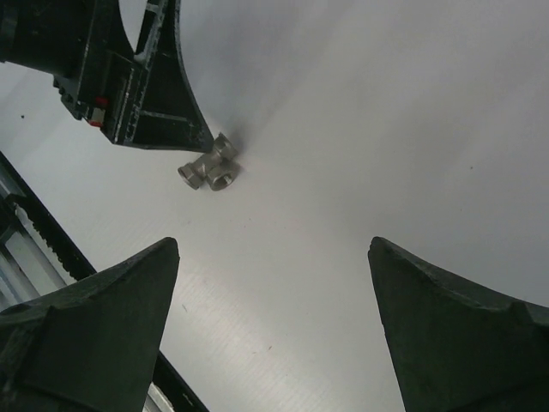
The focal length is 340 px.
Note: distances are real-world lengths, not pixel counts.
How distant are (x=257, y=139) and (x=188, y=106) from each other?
92mm

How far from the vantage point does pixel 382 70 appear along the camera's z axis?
30.0 centimetres

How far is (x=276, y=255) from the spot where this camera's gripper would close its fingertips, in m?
0.143

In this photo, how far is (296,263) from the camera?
28.5 cm

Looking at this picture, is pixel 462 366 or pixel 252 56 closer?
pixel 462 366

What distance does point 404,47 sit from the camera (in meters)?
0.300

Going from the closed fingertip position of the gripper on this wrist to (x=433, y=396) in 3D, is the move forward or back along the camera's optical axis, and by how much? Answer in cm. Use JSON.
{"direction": "back", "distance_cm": 5.9}

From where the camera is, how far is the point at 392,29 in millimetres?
306

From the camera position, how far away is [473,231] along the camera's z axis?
0.257 metres

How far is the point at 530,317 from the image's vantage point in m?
0.065

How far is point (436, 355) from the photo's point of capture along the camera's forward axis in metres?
0.089

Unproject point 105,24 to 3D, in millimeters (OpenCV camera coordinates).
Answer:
(-101, -107, 195)

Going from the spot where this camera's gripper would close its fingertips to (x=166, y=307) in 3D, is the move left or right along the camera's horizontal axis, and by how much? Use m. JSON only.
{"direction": "left", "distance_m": 0.042}

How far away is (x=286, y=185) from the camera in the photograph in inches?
11.85

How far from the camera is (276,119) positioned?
0.316 metres

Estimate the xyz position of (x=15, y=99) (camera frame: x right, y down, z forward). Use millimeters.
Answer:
(-320, -131, 406)

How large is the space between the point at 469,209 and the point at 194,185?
0.764ft

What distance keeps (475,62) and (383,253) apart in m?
0.243

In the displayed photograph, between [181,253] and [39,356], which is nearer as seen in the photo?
[39,356]

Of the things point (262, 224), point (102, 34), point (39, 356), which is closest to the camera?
point (39, 356)

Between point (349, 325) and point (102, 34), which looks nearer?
point (102, 34)

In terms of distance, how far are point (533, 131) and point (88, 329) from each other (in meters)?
0.318

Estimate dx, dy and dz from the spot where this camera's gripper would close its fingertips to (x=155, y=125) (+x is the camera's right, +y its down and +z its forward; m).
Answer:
(-0.080, -0.071, 0.076)

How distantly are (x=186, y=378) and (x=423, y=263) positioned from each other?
0.832ft

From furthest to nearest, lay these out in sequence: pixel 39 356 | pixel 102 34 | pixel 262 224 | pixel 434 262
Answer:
pixel 262 224 > pixel 434 262 > pixel 102 34 > pixel 39 356

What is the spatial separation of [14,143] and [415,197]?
446 mm

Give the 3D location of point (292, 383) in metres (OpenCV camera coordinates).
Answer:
(0.012, 0.142, 0.267)
